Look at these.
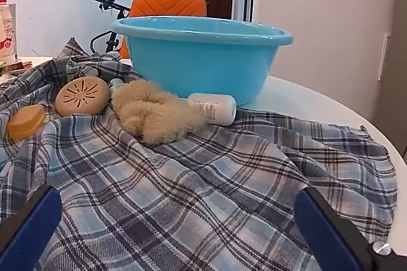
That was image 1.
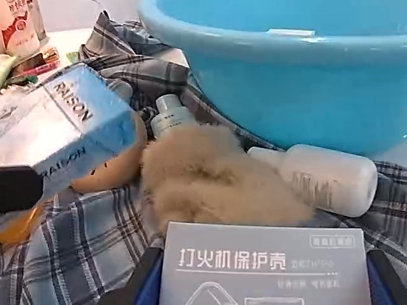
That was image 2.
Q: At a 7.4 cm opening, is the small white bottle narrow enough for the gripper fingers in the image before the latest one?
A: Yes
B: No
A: A
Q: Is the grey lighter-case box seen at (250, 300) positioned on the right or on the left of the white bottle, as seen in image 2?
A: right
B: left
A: B
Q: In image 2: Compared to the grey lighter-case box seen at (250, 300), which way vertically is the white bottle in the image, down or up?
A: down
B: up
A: B
